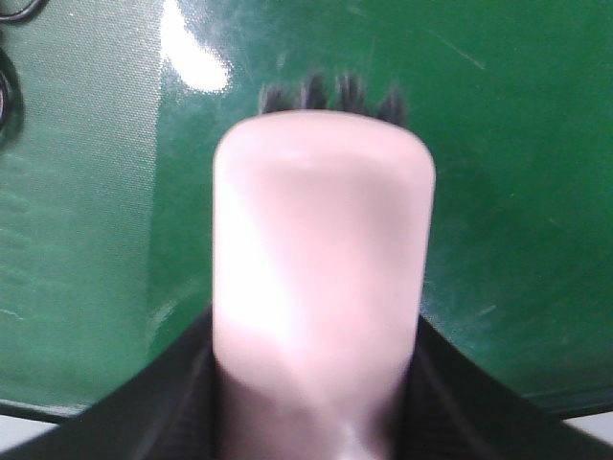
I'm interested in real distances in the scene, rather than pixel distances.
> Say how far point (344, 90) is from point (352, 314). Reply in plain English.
Around 5.5 inches, point to point.
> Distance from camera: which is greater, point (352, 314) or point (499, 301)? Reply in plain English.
Point (499, 301), by depth.
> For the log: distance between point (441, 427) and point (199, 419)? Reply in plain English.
Best guess: 1.9 inches.
